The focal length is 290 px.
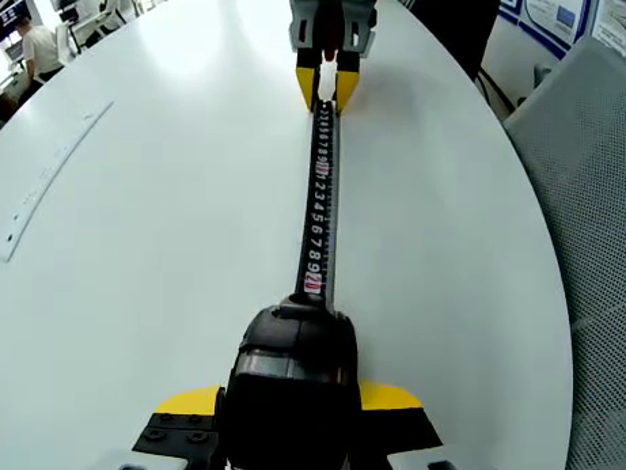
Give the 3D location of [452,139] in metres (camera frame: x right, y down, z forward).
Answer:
(0.150, -0.103, 0.271)

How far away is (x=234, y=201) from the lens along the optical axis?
0.745 ft

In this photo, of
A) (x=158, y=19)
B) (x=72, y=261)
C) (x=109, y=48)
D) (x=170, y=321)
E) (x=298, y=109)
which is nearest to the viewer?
(x=170, y=321)

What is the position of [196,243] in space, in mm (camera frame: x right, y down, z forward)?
(-88, 6, 206)

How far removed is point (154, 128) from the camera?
11.66 inches

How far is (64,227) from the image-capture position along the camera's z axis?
0.22 meters

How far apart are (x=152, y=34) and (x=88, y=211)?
707 millimetres

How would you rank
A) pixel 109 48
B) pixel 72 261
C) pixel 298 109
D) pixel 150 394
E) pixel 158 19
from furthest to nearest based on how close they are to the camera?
pixel 158 19
pixel 109 48
pixel 298 109
pixel 72 261
pixel 150 394

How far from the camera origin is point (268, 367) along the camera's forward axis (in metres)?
0.08

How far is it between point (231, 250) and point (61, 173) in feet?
0.98

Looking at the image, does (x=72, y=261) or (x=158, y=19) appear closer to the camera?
(x=72, y=261)

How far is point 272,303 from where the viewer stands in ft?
0.59

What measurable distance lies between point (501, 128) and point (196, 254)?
0.37 metres

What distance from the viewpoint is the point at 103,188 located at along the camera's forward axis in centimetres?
24.6

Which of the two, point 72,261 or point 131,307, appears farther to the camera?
point 72,261

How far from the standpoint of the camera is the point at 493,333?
16.3cm

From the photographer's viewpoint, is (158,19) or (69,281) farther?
(158,19)

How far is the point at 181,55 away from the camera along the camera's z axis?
0.44 m

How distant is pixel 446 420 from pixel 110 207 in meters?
0.33

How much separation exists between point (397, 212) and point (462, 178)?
0.276ft

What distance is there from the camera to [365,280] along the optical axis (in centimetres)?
18.8

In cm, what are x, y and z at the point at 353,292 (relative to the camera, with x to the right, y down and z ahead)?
(2.7, 3.7, 18.4)

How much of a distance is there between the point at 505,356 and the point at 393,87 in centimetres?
32.3
